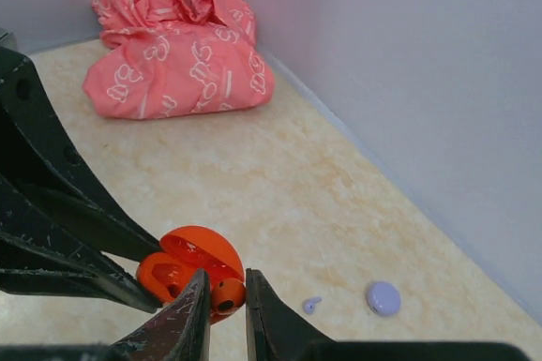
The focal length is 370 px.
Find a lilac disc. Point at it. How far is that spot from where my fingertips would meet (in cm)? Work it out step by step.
Where the fingertips would meet: at (232, 276), depth ≈ 14.9 cm
Lilac disc: at (383, 293), depth ≈ 51.6 cm
Ahead = object depth − fingertip depth = 51.6 − 14.9 = 36.7 cm
Right of the fingertips ≈ 20.3 cm
Down from the fingertips ≈ 7.5 cm
Straight-line distance = √(ahead² + right² + down²) = √(36.7² + 20.3² + 7.5²) = 42.6 cm
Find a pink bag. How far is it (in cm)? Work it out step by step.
Pixel: (184, 58)
Edges: (102, 58), (262, 58)
Apparent size = 262 − 102 = 160 px
True size ≈ 24.6 cm
Distance from the camera = focal length × true size / apparent size = 370 × 24.6 / 160 = 56.9 cm
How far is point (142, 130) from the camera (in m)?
0.562
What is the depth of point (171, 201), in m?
0.514
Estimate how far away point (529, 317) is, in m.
0.600
